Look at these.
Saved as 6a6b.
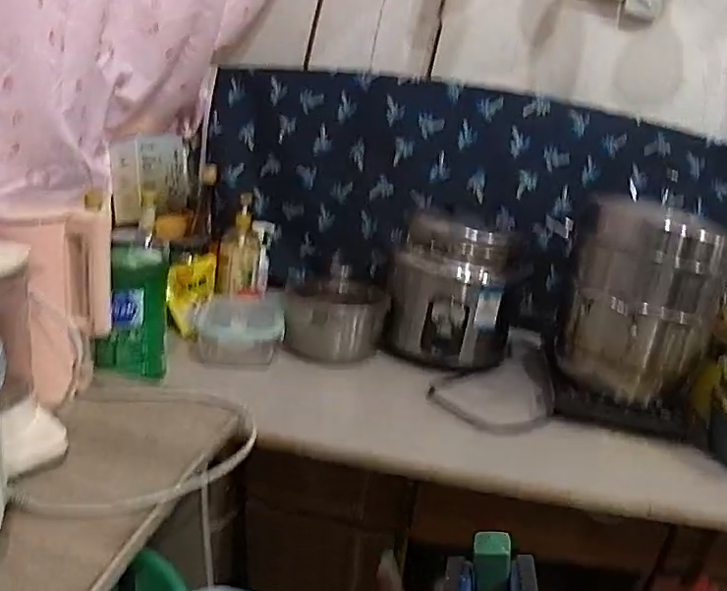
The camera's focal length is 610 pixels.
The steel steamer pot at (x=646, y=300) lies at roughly 0.863 m from the camera.
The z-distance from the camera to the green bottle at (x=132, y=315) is 0.829 m.
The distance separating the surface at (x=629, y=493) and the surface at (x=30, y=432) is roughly 0.771 m.
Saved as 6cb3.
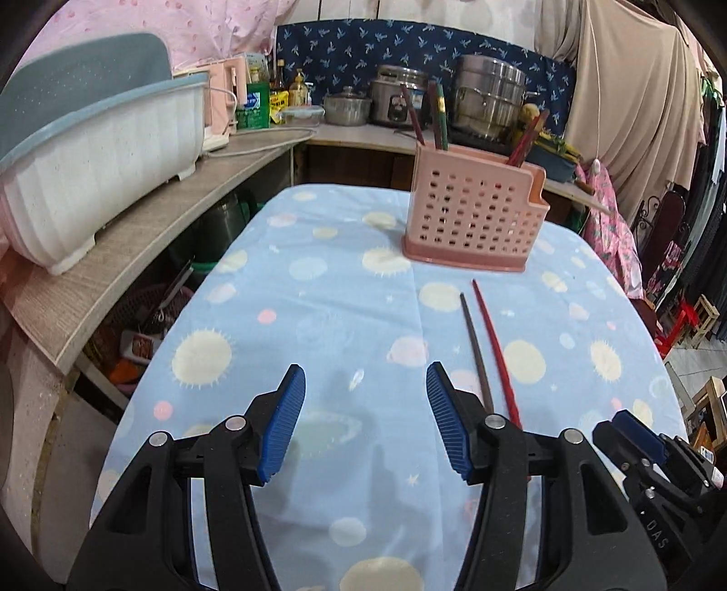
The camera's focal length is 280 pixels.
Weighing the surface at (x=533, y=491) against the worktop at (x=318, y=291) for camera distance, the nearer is the surface at (x=533, y=491).
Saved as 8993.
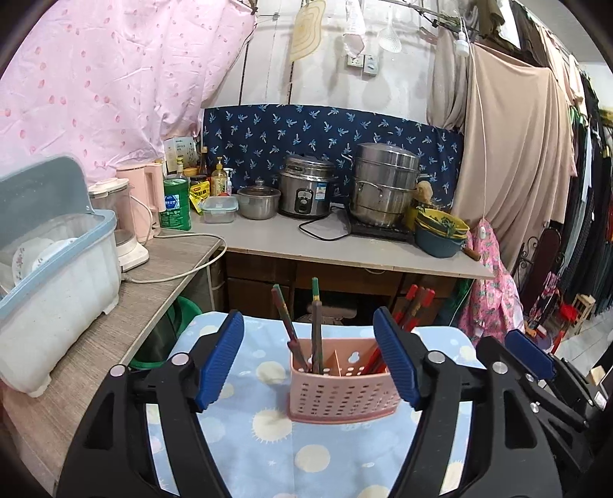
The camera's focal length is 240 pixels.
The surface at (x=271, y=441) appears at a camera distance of 0.260 m.
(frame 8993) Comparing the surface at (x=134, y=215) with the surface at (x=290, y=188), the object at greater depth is the surface at (x=290, y=188).
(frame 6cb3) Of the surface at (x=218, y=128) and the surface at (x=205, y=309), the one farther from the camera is the surface at (x=218, y=128).
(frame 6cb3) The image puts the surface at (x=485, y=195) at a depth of 0.288 m.
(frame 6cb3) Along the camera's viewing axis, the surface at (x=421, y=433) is 0.194 m out.
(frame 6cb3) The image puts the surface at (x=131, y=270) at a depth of 0.215 m.
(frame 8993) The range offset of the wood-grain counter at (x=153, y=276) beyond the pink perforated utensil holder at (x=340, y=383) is 0.239 m.
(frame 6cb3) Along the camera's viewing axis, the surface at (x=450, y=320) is 0.282 m out.
